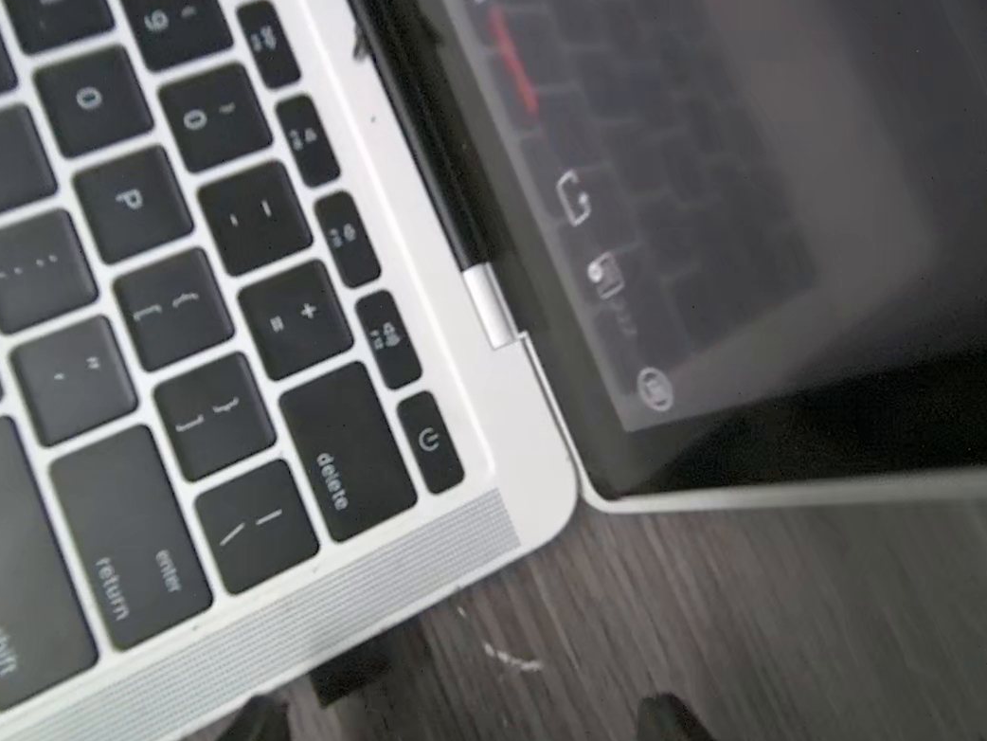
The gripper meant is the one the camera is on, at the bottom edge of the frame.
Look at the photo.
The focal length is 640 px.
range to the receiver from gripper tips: 1.0 inches.
